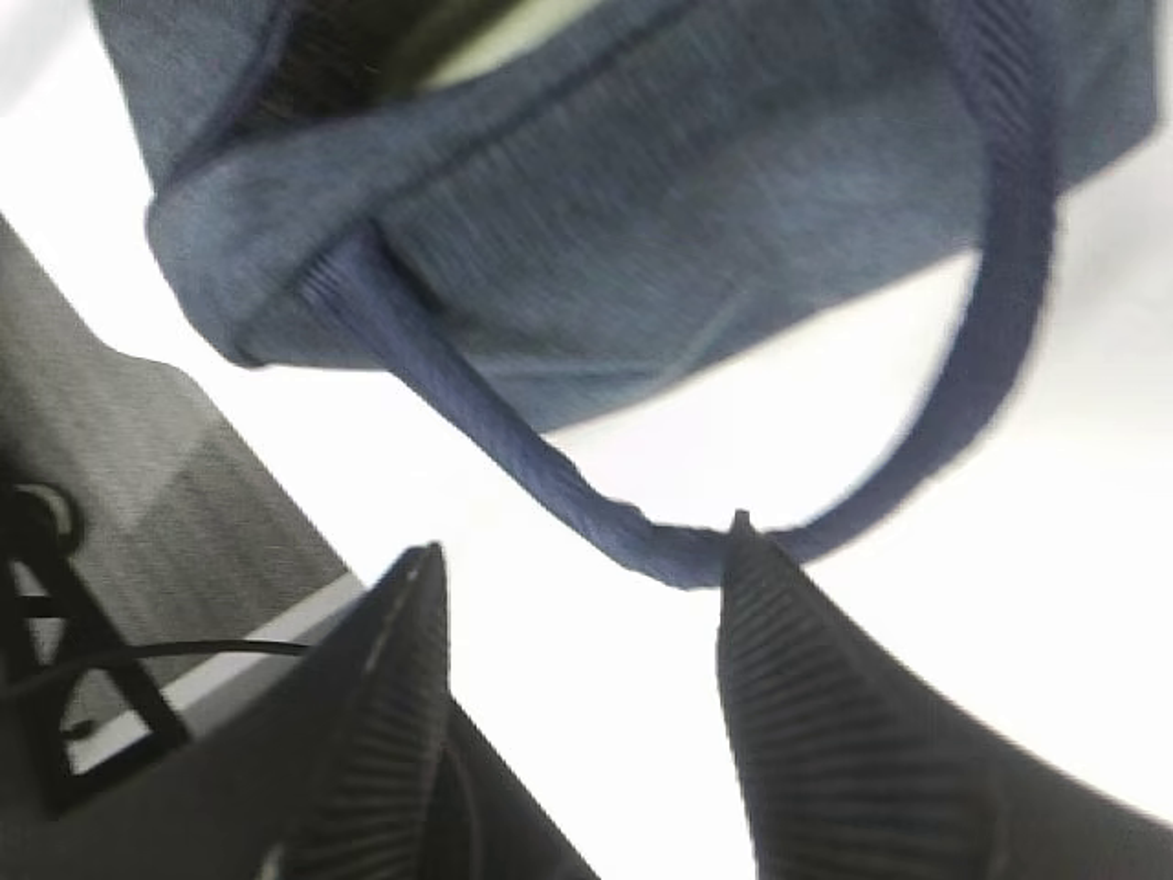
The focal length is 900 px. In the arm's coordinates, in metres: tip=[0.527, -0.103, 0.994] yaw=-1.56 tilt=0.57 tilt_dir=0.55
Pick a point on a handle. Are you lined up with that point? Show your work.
Handle: at (603, 521)
Where the gripper would land: (672, 550)
Error right in the picture ~ -0.011 m
Error up in the picture ~ 0.007 m
Picture right, in the arm's axes = (cos(yaw), sin(yaw)) = (cos(-1.56), sin(-1.56)) = (0.011, -1.000)
Picture up, in the arm's axes = (-sin(yaw), cos(yaw)) = (1.000, 0.011)
Move = error right * picture right + error up * picture up = -0.011 * (0.011, -1.000) + 0.007 * (1.000, 0.011) = (0.007, 0.011) m
Target = tip + move = (0.527, -0.103) + (0.007, 0.011) = (0.534, -0.092) m
Length of the move = sqrt(0.007**2 + 0.011**2) = 0.013 m
Lined up (within 0.02 m)? 0.013 < 0.02, so yes
